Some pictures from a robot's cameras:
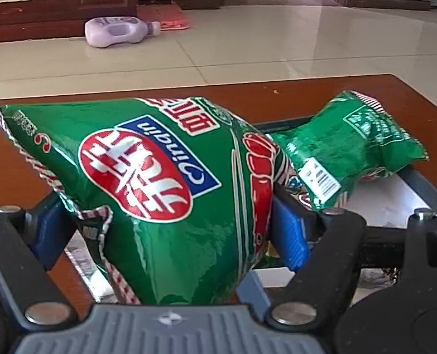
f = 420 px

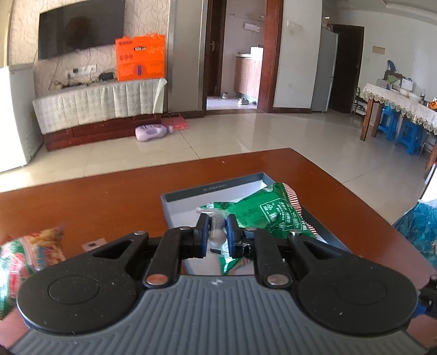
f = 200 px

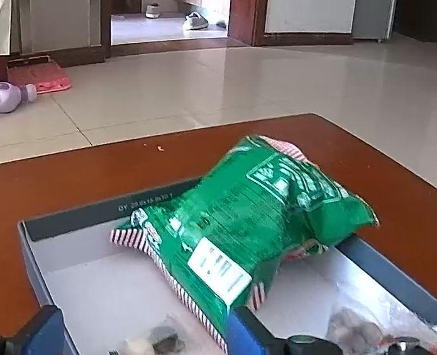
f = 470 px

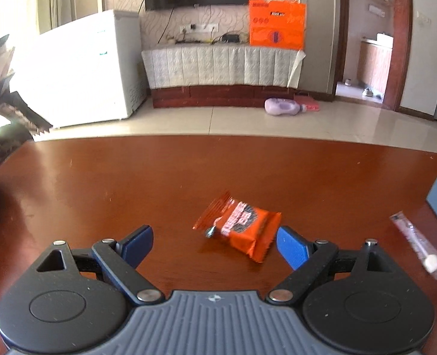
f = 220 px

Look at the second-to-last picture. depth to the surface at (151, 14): 3.28 m
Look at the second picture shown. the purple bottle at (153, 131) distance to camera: 1.58 m
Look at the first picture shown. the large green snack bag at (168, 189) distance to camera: 0.11 m
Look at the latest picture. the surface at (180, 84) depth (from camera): 1.61 m
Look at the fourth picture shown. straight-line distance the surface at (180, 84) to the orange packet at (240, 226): 1.64 m
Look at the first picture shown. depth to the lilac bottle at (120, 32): 1.59 m
